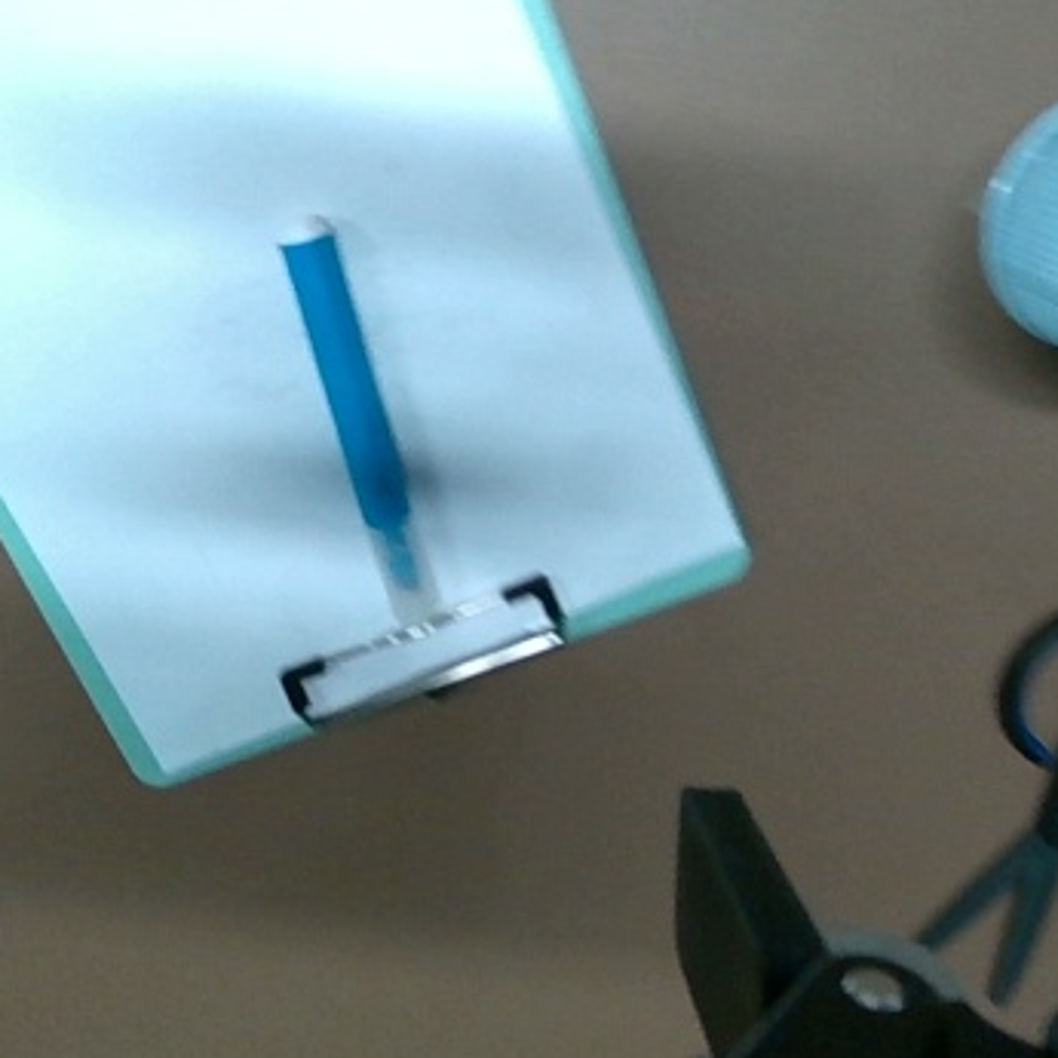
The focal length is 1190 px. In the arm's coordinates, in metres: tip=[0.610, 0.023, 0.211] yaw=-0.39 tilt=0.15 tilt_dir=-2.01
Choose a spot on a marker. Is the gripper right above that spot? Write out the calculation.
Marker: pixel (311, 256)
Where the gripper would land: (380, 402)
Error right in the image ≈ -0.020 m
Error up in the image ≈ 0.046 m
Image right, in the arm's axes = (cos(yaw), sin(yaw)) = (cos(-0.39), sin(-0.39)) = (0.925, -0.380)
Image up, in the arm's axes = (-sin(yaw), cos(yaw)) = (0.380, 0.925)
Move = error right × image right + error up × image up = -0.020 × (0.925, -0.380) + 0.046 × (0.380, 0.925) = (-0.001, 0.050) m
Target = tip + move = (0.610, 0.023) + (-0.001, 0.050) = (0.609, 0.073) m
Distance to move = √((-0.001)² + 0.050²) = 0.050 m
Lined up (within 0.02 m)? 0.050 ≥ 0.02, so no
